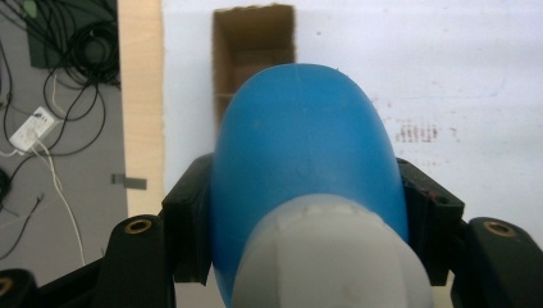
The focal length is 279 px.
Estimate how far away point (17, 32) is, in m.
1.253
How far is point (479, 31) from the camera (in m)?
0.481
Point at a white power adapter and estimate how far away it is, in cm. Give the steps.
Location: (32, 132)
Endpoints: (17, 148), (50, 113)
Span in pixels = √((50 - 17)² + (148 - 113)²) = 48 px
Physical span ≈ 22.7 cm
Distance = focal length · physical span / span in pixels = 279 · 22.7 / 48 = 131.9 cm
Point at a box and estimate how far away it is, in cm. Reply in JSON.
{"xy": [252, 44], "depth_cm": 45.9}
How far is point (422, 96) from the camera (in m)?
0.495
